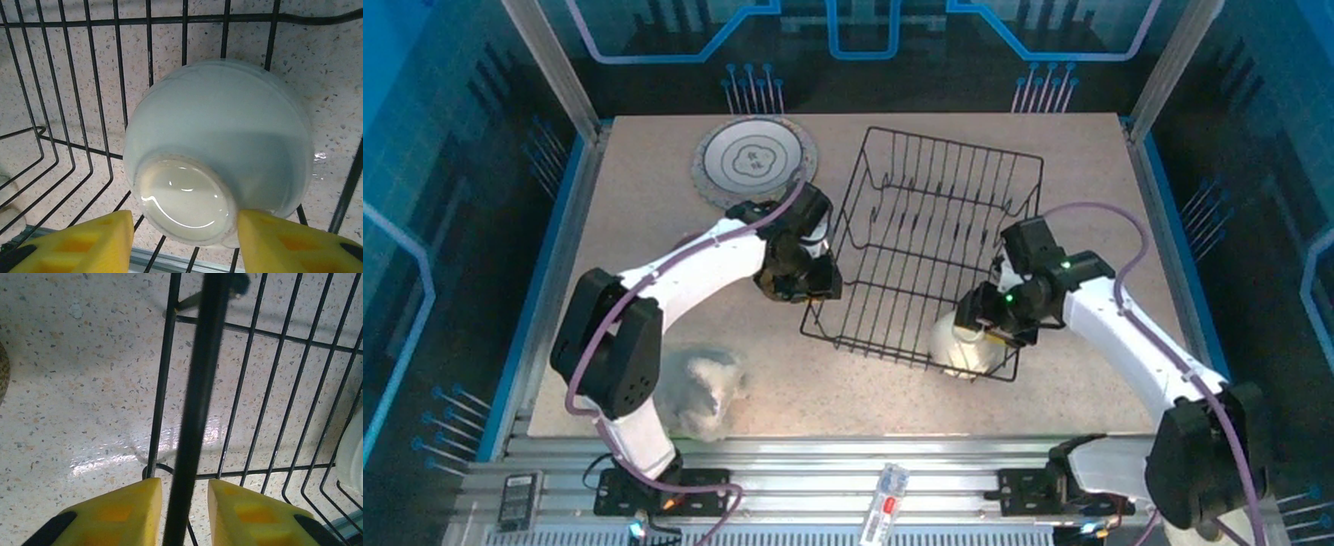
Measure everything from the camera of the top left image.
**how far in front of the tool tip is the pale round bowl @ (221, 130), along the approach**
approximately 1.3 centimeters

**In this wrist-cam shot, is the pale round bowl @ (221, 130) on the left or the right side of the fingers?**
right

